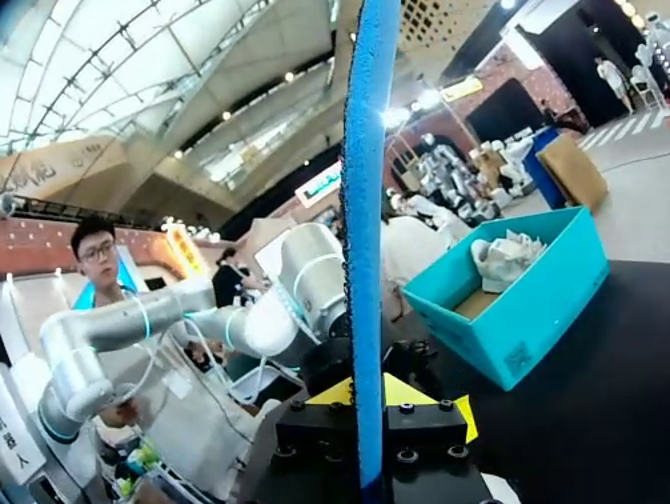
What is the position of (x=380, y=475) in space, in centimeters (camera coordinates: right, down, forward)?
(1.0, 6.2, 5.9)

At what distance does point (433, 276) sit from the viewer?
0.675 m

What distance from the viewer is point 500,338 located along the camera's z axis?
310 mm

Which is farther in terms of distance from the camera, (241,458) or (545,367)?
(241,458)

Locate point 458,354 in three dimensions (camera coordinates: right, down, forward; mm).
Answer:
(235, 195, 475)

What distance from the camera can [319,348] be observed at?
0.250 metres

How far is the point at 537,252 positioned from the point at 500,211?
167.76 inches

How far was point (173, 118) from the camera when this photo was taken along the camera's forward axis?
4.407 metres

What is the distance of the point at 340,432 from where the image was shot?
0.067m

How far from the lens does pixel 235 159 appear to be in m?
6.333

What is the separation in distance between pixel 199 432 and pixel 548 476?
36.26 inches

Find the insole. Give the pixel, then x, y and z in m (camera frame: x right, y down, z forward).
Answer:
(368, 211), at (0.007, -0.008, 0.056)

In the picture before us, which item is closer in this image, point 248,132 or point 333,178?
point 248,132

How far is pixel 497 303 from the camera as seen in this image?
309 mm

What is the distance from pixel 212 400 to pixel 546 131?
3474mm

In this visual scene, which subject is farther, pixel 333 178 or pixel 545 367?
pixel 333 178

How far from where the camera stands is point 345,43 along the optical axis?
511.4cm

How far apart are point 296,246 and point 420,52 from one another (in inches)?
270.59
